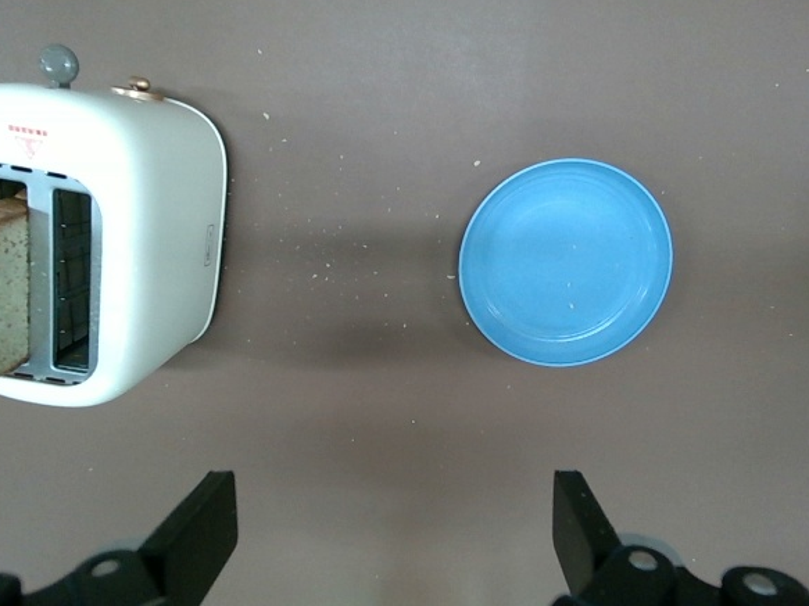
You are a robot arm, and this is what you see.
If this photo were printed on thin paper and viewed from the printed side, on which side would the blue plate at (566, 264) be: left or right?
Answer:
Right.
Would a small rightward step of the gripper, as seen by the wrist camera, shrink its side-to-side gap to the toaster at (135, 247)?
Answer:
No.
